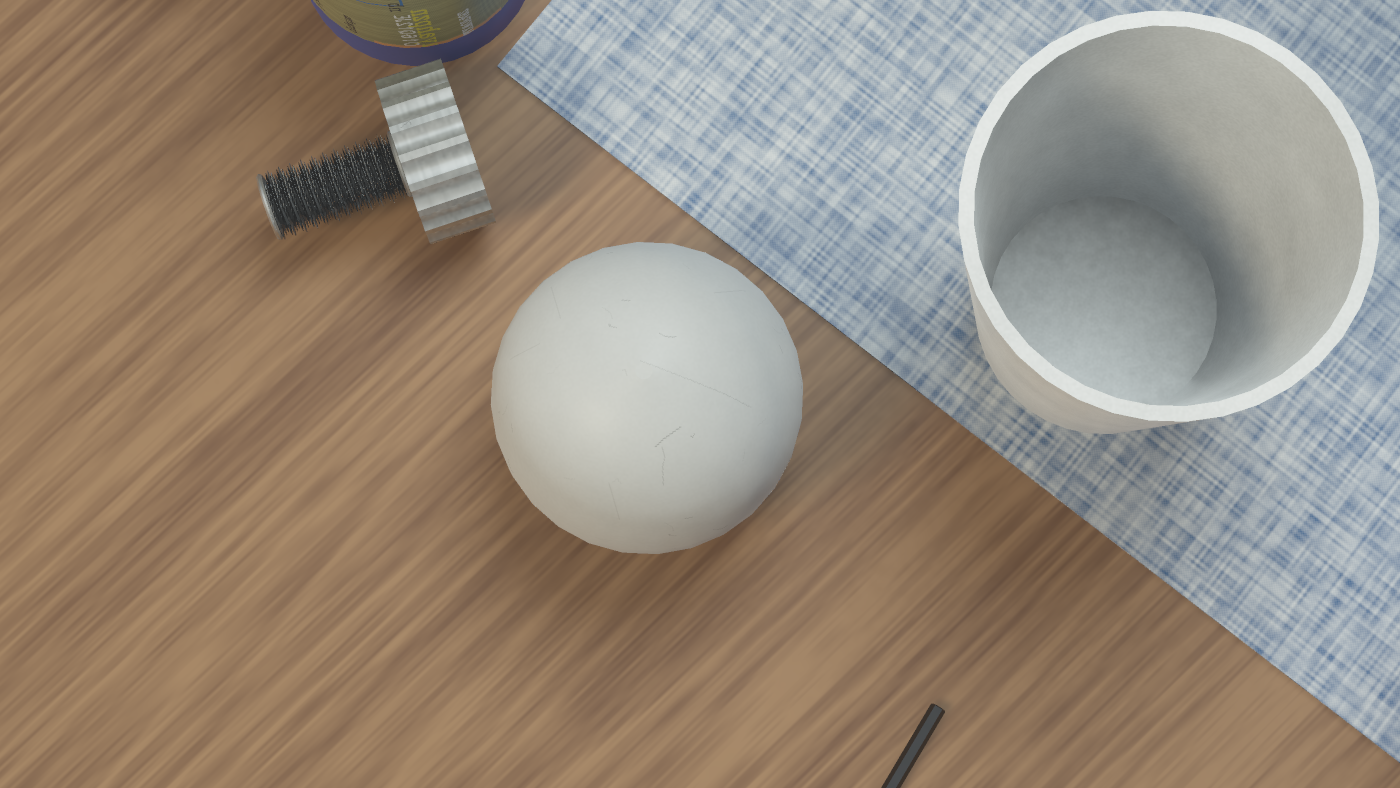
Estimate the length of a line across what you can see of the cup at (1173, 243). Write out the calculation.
Real size ≈ 8.1 cm
Edges: (1135, 13), (1202, 419)
Size in pixels = sqrt((1202 - 1135)^2 + (419 - 13)^2) = 411 px
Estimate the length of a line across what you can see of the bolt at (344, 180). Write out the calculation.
Real size ≈ 4.9 cm
Edges: (265, 207), (468, 140)
Size in pixels = sqrt((468 - 265)^2 + (207 - 140)^2) = 214 px
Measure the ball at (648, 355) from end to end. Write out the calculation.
Real size ≈ 6.5 cm
Edges: (639, 552), (654, 243)
Size in pixels = sqrt((654 - 639)^2 + (552 - 243)^2) = 309 px
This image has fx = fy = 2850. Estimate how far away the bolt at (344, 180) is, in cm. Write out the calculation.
Depth = focal length * real size / size in pixels = 2850 * 4.9 / 214 = 65.3 cm
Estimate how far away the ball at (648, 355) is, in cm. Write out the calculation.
Depth = focal length * real size / size in pixels = 2850 * 6.5 / 309 = 60.0 cm
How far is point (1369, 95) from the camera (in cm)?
65.3
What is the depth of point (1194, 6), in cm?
65.7
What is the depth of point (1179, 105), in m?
0.592
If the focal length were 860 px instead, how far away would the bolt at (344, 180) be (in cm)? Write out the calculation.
Depth = focal length * real size / size in pixels = 860 * 4.9 / 214 = 19.7 cm
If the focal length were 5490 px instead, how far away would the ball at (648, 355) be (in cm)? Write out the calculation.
Depth = focal length * real size / size in pixels = 5490 * 6.5 / 309 = 115.5 cm
